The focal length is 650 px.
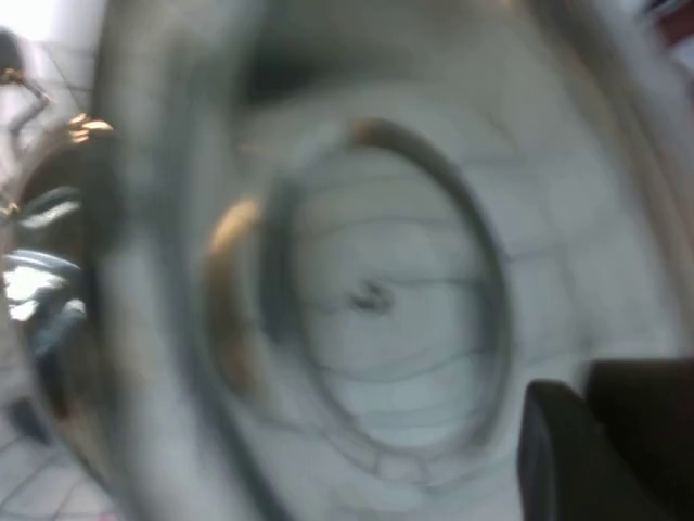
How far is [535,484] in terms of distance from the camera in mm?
102

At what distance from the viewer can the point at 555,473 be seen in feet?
0.27

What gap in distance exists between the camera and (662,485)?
0.10m

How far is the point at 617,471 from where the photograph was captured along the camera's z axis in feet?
0.27

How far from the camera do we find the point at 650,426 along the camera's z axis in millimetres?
101
